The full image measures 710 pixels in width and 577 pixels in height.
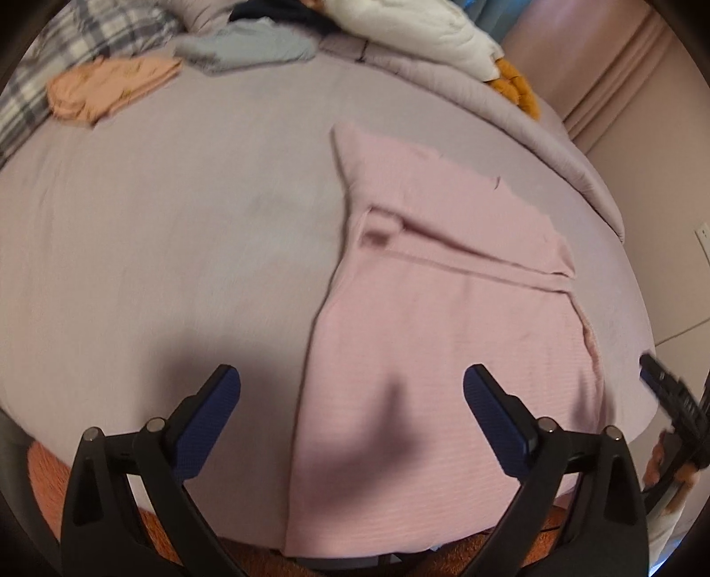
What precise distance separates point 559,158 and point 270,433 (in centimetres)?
86.2

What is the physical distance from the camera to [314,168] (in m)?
0.231

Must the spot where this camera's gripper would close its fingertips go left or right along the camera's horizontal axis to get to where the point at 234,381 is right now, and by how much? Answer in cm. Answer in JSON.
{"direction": "left", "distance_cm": 5.1}

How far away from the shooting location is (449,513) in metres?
0.129

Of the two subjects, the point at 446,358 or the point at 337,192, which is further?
the point at 337,192

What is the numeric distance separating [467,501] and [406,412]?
86 millimetres

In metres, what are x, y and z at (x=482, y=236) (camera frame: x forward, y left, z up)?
(0.261, -0.132, 0.057)

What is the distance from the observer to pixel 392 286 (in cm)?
19.2

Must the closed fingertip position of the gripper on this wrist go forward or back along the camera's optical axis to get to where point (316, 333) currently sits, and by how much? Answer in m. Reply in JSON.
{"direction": "forward", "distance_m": 0.028}

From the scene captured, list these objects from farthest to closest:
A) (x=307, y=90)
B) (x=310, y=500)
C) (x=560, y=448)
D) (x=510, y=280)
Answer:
1. (x=307, y=90)
2. (x=510, y=280)
3. (x=310, y=500)
4. (x=560, y=448)

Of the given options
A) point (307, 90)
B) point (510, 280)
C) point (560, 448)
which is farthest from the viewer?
point (307, 90)

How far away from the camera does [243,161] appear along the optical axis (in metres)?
0.209

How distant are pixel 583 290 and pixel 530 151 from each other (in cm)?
45.7

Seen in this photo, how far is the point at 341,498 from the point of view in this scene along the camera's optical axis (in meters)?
0.118

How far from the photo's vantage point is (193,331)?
0.448 feet

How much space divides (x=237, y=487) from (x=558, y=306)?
358 millimetres

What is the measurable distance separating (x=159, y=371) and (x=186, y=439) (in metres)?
0.084

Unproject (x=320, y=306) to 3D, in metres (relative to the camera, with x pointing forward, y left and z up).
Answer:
(0.171, 0.023, -0.010)

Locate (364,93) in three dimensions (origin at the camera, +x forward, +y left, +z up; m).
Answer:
(0.361, -0.014, 0.322)

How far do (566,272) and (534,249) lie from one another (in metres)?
0.079

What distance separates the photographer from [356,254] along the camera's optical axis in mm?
193

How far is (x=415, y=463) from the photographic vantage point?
13.8 cm

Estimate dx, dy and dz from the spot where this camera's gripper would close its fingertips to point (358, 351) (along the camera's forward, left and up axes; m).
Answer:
(0.032, -0.002, -0.002)

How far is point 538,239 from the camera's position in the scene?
12.27 inches

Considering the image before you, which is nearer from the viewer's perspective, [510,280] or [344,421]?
[344,421]

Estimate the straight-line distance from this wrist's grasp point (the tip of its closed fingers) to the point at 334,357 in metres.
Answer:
0.028

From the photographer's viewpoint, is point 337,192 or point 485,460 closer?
point 485,460
